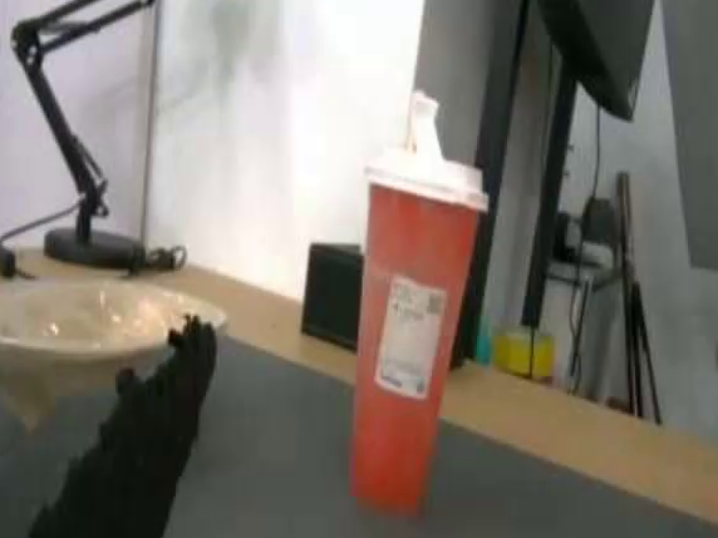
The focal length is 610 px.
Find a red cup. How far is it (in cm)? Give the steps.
Position in the image: (416, 339)
Edge pixels: (359, 328), (455, 334)
Size in pixels = √((455 − 359)² + (334 − 328)²) = 96 px
Real size ≈ 6.7 cm
Depth = focal length × real size ÷ size in pixels = 610 × 6.7 ÷ 96 = 42.6 cm
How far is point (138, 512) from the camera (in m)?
0.095
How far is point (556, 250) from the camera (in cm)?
202.3
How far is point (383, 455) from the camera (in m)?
0.430
